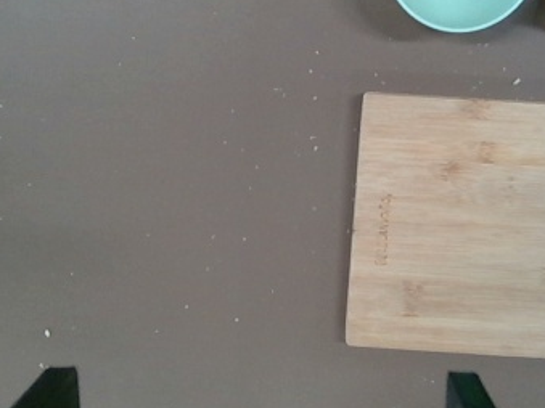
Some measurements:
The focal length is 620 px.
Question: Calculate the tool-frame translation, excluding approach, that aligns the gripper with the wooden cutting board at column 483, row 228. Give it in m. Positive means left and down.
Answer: -0.169, 0.047

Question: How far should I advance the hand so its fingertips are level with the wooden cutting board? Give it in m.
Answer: 0.387

